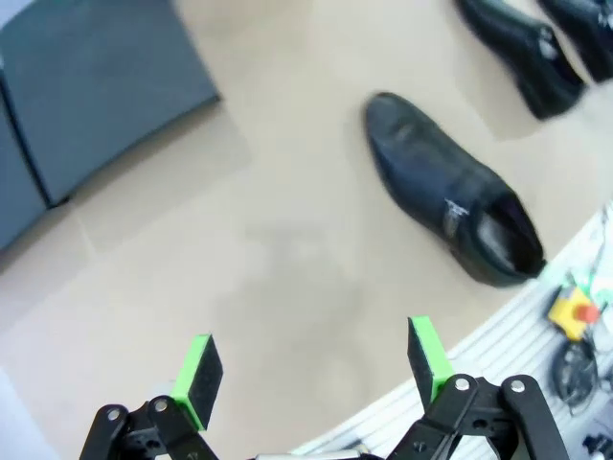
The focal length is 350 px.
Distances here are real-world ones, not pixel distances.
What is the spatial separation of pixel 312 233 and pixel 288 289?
0.068 m

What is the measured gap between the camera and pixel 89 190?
363mm

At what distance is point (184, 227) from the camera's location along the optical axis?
37.3cm

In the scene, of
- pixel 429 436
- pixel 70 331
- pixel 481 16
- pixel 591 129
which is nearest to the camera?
pixel 429 436

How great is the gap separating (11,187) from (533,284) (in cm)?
81.1

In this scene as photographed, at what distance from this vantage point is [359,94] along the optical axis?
1.314 ft

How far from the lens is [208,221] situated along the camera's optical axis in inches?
14.81

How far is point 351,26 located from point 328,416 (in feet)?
1.623

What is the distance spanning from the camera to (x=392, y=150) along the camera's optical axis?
366 millimetres

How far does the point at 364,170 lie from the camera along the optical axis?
1.297 ft

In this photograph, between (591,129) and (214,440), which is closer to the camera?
(214,440)

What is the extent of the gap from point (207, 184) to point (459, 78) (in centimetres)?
36.0

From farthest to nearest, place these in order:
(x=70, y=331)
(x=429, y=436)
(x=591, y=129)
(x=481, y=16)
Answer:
(x=591, y=129)
(x=481, y=16)
(x=70, y=331)
(x=429, y=436)

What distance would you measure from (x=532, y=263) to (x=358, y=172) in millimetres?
220

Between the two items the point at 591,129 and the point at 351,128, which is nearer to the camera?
the point at 351,128

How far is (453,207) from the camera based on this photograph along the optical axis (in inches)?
12.81

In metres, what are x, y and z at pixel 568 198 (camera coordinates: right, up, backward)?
(0.392, 0.056, -0.424)

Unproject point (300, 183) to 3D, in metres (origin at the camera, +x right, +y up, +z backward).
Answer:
(-0.010, 0.058, -0.388)

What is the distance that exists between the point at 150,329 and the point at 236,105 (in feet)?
0.912

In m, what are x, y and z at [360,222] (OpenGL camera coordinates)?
(0.058, 0.015, -0.391)

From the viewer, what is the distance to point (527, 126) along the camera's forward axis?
1.386ft

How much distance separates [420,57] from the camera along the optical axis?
412 mm
